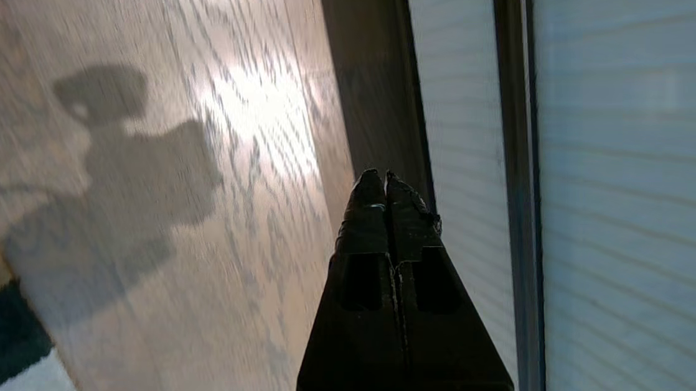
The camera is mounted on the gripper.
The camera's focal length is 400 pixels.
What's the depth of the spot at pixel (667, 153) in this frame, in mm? 198 mm.
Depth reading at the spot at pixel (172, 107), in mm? 438 mm.
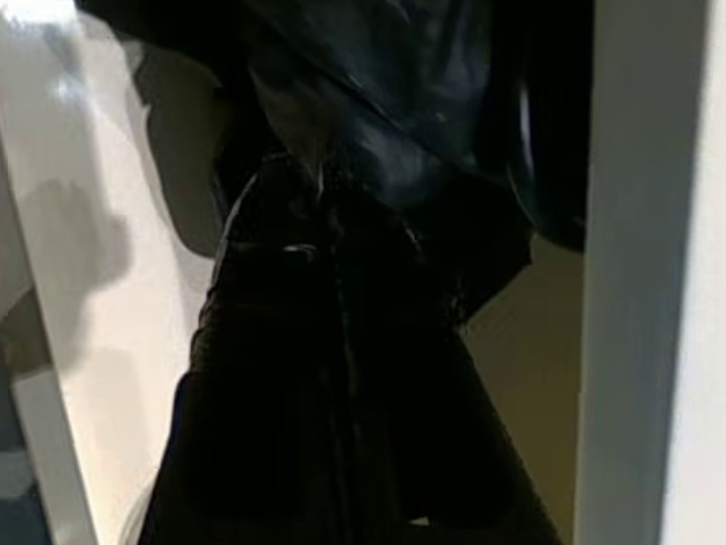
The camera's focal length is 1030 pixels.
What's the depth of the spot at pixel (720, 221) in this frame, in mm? 132 mm.
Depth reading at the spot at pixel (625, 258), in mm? 141 mm.
